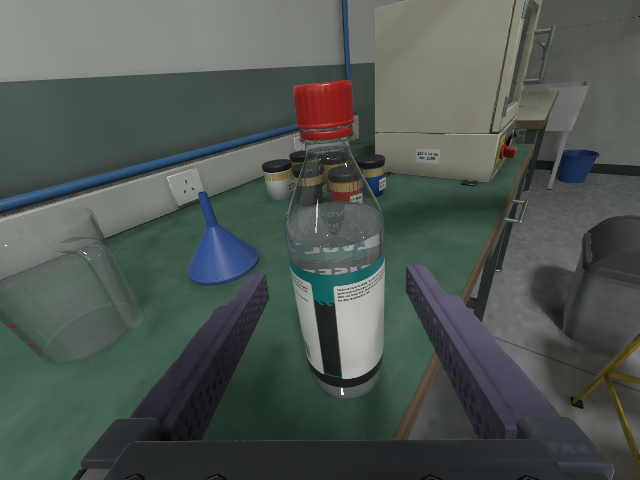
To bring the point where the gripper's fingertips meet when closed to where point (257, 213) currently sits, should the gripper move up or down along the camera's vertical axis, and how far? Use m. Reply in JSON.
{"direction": "up", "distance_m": 0.085}

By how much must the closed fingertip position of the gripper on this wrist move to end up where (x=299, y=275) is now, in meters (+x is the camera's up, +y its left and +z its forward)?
(0.001, 0.023, 0.028)

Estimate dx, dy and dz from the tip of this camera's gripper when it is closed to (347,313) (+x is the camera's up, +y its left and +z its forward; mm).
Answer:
(-26, -10, 29)

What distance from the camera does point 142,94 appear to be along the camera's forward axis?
0.640 metres

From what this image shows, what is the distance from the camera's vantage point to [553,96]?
1925mm

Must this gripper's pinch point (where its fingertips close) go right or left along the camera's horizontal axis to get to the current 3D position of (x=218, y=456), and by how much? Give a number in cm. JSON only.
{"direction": "left", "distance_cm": 2.8}

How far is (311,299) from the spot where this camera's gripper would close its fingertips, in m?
0.038

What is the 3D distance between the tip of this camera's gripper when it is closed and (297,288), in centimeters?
4.8

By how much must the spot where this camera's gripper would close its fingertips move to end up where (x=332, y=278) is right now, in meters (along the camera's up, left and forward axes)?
(0.000, 0.001, 0.014)

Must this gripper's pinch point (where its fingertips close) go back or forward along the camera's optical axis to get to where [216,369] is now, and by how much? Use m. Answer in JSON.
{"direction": "back", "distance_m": 0.067}

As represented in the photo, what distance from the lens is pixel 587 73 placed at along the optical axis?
2622 mm

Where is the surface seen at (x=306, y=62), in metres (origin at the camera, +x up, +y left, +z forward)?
(0.639, 0.049, 1.014)

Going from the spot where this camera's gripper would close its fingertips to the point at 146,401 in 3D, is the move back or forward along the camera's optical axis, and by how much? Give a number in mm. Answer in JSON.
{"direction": "back", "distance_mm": 86}

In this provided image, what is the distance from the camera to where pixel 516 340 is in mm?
1267

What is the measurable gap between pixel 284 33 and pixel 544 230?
216.0 centimetres

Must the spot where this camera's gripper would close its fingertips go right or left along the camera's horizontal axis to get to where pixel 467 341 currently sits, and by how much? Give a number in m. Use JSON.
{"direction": "right", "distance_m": 0.040}

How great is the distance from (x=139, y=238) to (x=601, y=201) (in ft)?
10.659

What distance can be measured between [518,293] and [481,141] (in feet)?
4.076

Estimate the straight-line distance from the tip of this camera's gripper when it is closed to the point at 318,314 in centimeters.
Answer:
4.6

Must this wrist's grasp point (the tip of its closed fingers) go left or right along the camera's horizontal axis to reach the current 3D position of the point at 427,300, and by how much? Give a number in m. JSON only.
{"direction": "right", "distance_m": 0.037}
